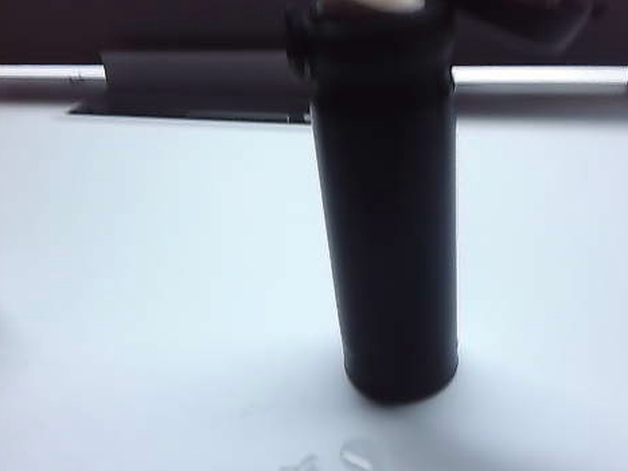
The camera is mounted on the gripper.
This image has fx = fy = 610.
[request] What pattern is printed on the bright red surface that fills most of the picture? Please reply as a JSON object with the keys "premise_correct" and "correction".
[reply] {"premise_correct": false, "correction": "The surface that fills most of the picture is not bright red; it is white and has no visible printed pattern."}
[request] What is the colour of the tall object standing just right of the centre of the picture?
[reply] Black
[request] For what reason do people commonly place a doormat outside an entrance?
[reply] People place a doormat there so that dirt and moisture can be wiped from shoes before entering.
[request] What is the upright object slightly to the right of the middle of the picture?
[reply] A cylindrical container resembling a thermos
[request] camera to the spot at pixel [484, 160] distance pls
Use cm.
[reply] 55.4 centimetres
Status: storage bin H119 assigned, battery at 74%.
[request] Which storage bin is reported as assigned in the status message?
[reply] H119
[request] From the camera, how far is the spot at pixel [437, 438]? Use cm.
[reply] 30.3 centimetres
